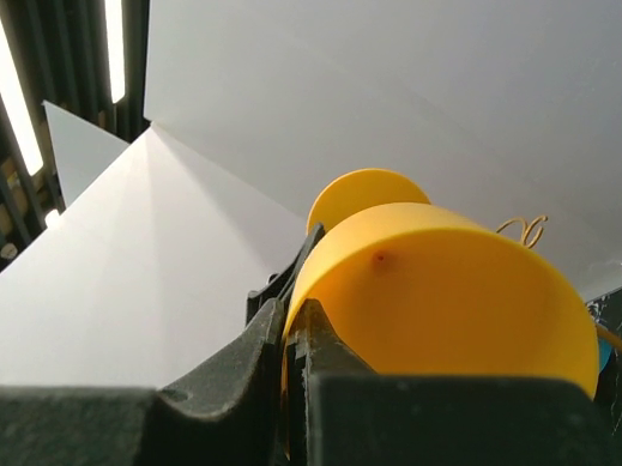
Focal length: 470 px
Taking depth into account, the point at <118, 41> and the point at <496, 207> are 259.9cm apart.
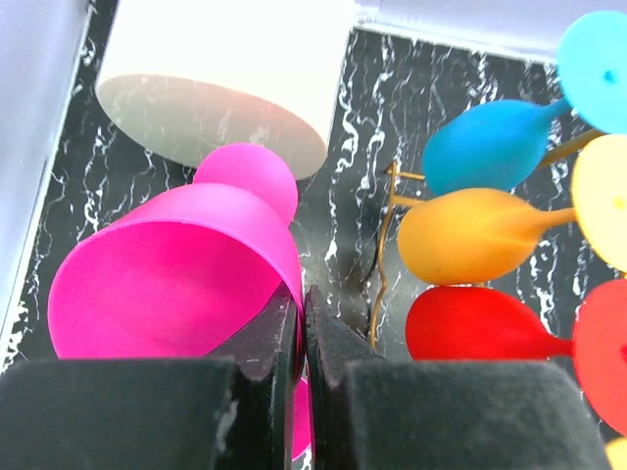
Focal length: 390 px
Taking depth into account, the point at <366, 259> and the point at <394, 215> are 7.6cm apart.
